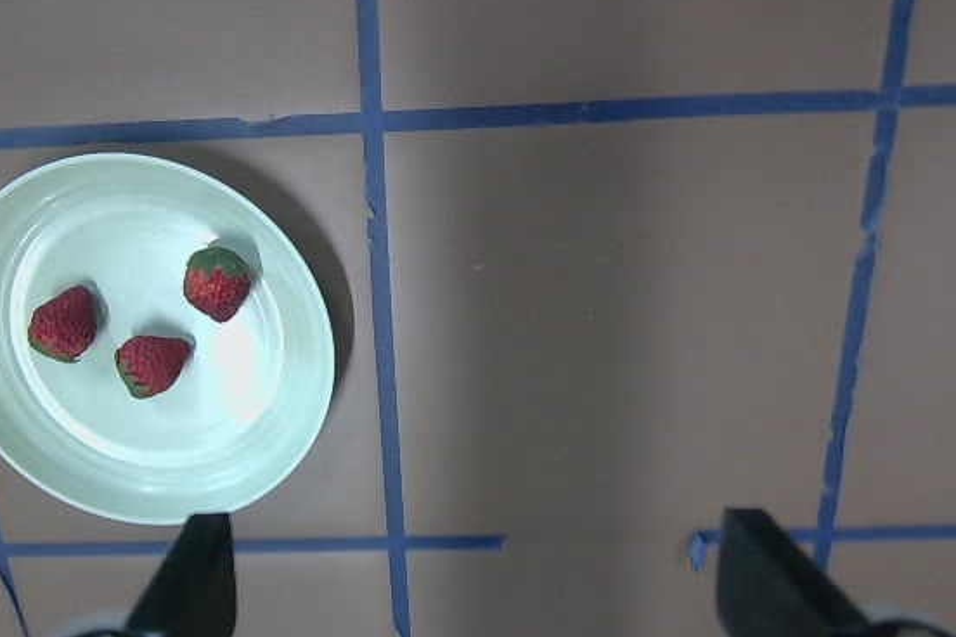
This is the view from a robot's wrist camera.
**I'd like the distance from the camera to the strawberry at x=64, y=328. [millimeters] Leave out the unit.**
399

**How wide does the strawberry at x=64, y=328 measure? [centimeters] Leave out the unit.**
4

